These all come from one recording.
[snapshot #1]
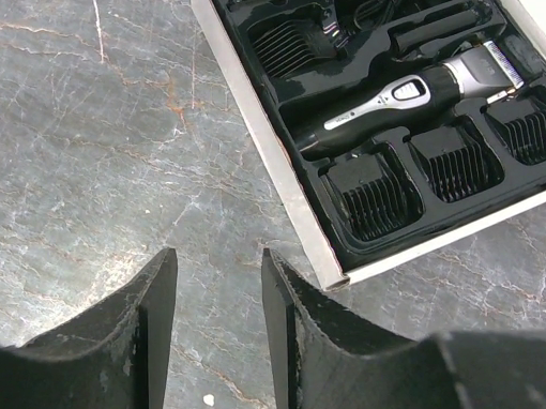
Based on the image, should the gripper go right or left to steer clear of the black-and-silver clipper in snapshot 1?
left
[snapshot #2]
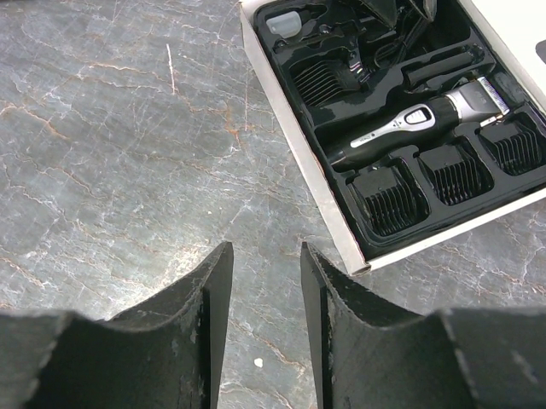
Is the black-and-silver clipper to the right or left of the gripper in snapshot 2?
right
